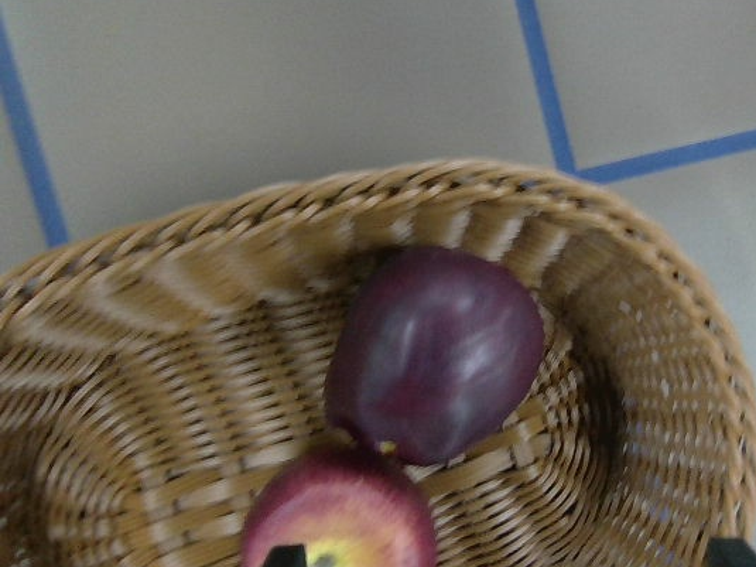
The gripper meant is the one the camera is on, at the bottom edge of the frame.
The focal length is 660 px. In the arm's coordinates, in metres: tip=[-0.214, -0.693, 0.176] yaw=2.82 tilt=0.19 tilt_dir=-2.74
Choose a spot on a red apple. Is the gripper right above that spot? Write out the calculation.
Red apple: at (344, 502)
Spot straight below the gripper: (435, 444)
Error right in the image ≈ -0.041 m
Error up in the image ≈ -0.006 m
Image right, in the arm's axes = (cos(yaw), sin(yaw)) = (cos(2.82), sin(2.82)) = (-0.949, 0.316)
Image up, in the arm's axes = (-sin(yaw), cos(yaw)) = (-0.316, -0.949)
Move = error right × image right + error up × image up = -0.041 × (-0.949, 0.316) + (-0.006) × (-0.316, -0.949) = (0.041, -0.007) m
Goal = tip + move = (-0.214, -0.693) + (0.041, -0.007) = (-0.173, -0.700) m
Distance to move = √(0.041² + (-0.007)²) = 0.042 m
Lined up (within 0.02 m)? 0.042 ≥ 0.02, so no
